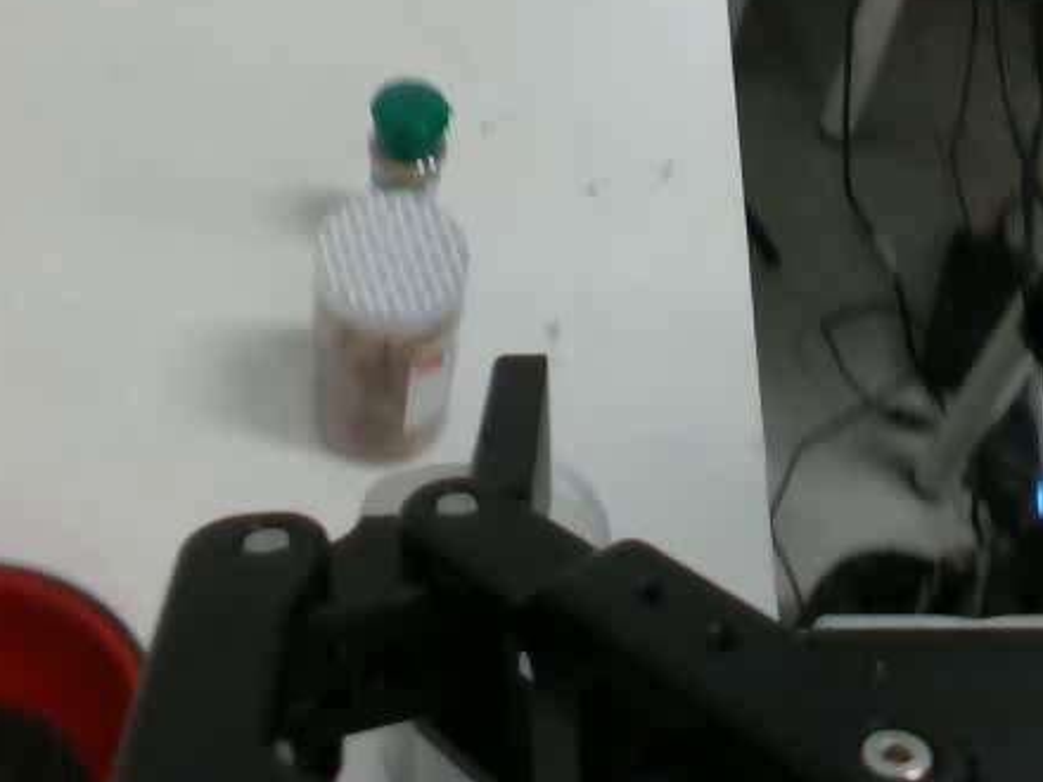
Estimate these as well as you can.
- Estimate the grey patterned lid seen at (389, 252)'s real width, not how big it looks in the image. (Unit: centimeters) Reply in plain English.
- Width-wise, the grey patterned lid seen at (389, 252) comes in at 6.1 cm.
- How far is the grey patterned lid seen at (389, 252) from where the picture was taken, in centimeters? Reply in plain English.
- The grey patterned lid seen at (389, 252) is at a depth of 59.6 cm.
